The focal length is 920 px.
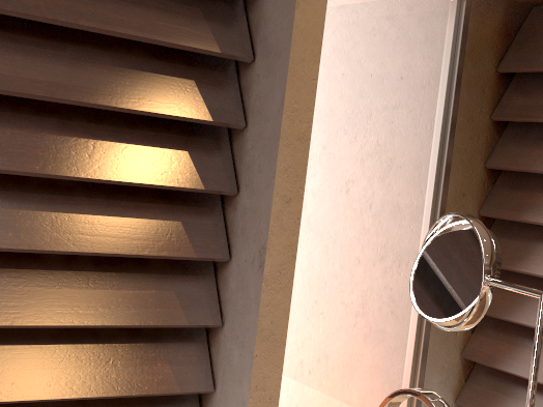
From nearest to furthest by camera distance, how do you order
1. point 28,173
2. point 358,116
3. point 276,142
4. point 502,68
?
point 28,173 < point 276,142 < point 358,116 < point 502,68

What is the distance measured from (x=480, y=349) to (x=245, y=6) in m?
1.69

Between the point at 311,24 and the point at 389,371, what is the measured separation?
1520 mm

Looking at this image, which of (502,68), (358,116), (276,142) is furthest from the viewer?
(502,68)

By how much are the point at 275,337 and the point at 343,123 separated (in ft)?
3.24

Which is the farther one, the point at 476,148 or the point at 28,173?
the point at 476,148

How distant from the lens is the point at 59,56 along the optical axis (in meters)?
2.36

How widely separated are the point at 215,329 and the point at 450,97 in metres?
1.39

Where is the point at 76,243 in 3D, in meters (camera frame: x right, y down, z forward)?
(-0.50, 0.10, 2.38)

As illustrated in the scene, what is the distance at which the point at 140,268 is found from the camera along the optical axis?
2.56 metres

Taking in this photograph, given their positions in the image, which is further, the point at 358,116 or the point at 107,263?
the point at 358,116

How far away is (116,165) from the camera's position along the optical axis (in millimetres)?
2434

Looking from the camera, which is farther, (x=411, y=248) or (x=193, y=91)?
(x=411, y=248)

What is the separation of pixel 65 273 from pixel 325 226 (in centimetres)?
108

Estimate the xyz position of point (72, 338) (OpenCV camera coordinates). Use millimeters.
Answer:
(-526, 356, 2477)

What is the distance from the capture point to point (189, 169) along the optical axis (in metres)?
2.55

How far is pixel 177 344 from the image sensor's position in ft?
8.64

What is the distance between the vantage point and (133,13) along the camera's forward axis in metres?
2.43

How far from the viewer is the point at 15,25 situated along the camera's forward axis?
91.9 inches

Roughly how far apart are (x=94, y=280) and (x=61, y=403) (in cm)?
34

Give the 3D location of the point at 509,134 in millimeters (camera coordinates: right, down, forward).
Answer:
(938, -274, 3570)

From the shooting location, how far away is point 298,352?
3222 mm

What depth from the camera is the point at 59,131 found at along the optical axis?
239 cm
